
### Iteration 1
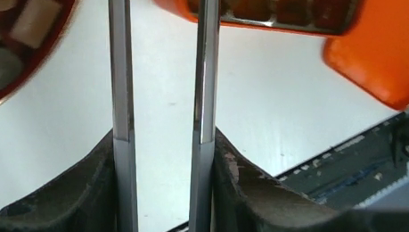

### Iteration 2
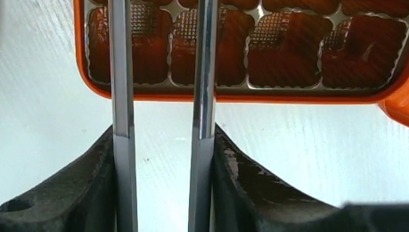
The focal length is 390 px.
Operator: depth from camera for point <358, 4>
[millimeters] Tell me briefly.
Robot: Around 209 mm.
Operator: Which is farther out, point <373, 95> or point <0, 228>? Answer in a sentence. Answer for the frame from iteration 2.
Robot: Point <373, 95>, it's more distant.
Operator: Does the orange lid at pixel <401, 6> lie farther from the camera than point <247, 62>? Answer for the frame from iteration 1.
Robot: Yes
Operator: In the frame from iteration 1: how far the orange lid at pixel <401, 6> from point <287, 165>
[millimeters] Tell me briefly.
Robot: approx 225 mm
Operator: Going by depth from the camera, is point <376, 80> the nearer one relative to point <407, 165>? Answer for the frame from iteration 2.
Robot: Yes
